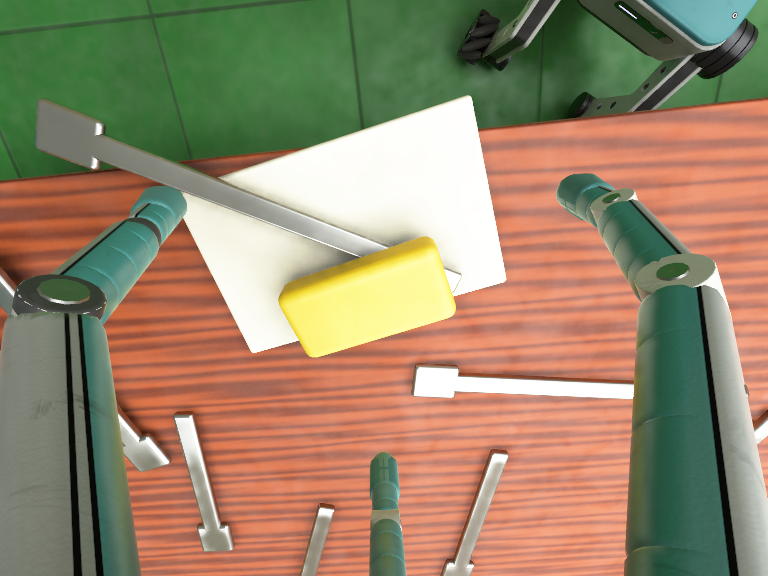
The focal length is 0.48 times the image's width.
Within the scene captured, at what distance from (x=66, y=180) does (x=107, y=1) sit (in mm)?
909

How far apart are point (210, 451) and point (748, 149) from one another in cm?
51.0

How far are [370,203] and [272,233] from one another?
76 mm

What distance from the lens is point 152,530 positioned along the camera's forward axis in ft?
1.337

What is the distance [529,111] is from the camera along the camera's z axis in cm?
97.0

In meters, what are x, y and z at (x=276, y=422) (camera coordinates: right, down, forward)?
(-0.101, 0.126, 0.358)

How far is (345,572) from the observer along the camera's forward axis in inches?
17.41

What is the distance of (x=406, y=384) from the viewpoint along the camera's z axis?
34.6 cm

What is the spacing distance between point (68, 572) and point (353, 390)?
1.021 ft

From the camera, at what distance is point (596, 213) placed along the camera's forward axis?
0.404ft

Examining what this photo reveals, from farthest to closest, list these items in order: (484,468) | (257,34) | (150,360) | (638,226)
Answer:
1. (257,34)
2. (484,468)
3. (150,360)
4. (638,226)

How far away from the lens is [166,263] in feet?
0.973

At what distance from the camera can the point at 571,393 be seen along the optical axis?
0.345 meters

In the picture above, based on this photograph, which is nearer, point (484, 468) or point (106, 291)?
point (106, 291)

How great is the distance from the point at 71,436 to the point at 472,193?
10.37 inches

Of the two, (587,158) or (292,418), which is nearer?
(587,158)

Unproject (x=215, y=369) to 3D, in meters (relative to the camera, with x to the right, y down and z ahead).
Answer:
(-0.147, 0.071, 0.334)

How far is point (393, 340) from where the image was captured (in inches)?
12.91

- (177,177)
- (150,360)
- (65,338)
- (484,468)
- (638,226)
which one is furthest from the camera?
(484,468)

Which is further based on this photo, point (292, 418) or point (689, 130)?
point (292, 418)

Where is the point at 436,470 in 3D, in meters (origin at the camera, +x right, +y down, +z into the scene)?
(0.053, 0.184, 0.386)

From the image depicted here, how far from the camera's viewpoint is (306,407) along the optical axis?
13.87 inches

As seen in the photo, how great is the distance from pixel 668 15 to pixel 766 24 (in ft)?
2.118
